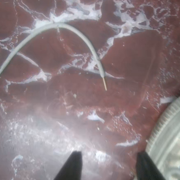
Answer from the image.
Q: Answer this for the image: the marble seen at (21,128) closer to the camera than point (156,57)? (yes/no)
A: no
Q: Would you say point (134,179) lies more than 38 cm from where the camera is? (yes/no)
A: no
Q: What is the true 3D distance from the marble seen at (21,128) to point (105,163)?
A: about 13.1 cm
